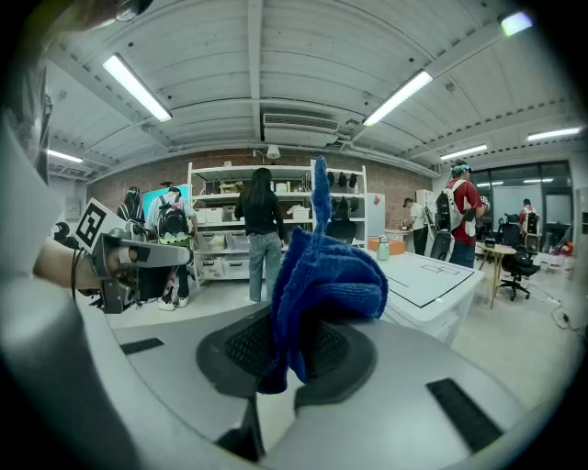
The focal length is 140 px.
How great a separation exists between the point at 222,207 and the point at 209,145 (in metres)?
1.550

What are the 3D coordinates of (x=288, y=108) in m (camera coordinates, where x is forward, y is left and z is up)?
(1.881, 0.099, 2.151)

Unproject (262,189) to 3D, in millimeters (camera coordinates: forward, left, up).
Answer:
(1320, 312, 450)

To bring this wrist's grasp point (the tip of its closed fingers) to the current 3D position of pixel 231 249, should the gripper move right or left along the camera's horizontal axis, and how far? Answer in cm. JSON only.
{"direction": "left", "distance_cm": 95.6}

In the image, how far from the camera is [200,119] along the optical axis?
1.816 metres

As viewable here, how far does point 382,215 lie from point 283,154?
2443 millimetres

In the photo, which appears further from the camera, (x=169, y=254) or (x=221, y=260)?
(x=221, y=260)

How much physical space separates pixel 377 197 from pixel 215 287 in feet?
11.222

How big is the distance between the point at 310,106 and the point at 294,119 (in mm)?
366

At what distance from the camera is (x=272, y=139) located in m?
2.408

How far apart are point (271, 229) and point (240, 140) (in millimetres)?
2244

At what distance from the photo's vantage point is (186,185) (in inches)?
86.56

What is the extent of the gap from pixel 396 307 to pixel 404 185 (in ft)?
15.243

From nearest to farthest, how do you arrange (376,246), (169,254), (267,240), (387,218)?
(169,254)
(376,246)
(267,240)
(387,218)

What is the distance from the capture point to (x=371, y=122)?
160.5 cm

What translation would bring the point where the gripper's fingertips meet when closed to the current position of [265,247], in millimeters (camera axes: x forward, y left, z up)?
(1337, 297, -80)

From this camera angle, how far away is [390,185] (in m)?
3.285

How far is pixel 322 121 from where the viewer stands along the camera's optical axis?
1960mm

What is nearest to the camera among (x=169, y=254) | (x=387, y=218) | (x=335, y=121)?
(x=169, y=254)

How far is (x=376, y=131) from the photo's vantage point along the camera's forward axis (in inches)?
91.79

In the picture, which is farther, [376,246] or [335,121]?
[335,121]

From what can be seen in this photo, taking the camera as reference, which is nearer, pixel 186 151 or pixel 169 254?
pixel 169 254

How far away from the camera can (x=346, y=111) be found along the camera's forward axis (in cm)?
185.6

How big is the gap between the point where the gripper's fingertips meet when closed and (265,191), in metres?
1.346

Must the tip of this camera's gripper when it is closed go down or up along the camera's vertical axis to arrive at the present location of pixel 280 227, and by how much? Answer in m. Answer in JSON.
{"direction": "up", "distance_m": 0.135}

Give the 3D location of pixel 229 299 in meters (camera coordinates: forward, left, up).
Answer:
(1.738, 0.904, -0.910)

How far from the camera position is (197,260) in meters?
1.928
